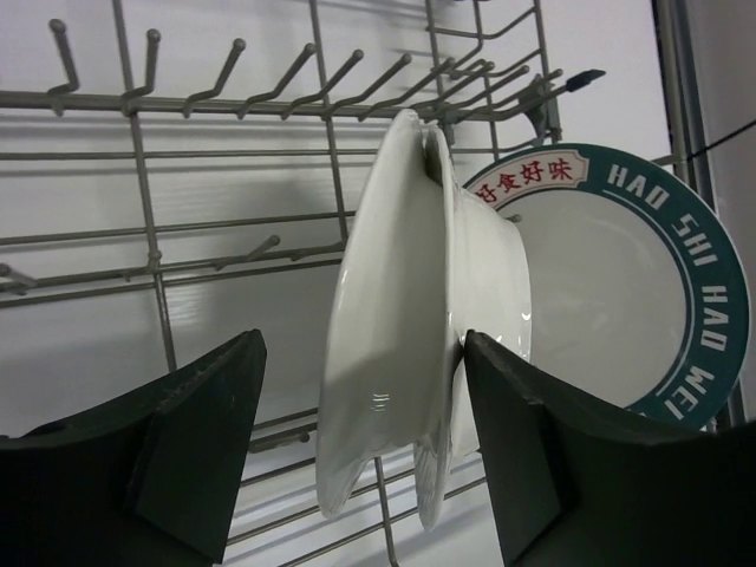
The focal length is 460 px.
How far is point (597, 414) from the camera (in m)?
0.079
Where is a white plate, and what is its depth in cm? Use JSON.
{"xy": [386, 331], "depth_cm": 14.9}
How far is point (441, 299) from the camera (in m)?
0.150
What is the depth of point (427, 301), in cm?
15.1
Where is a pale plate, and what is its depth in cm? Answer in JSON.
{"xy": [642, 324], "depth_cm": 24.2}
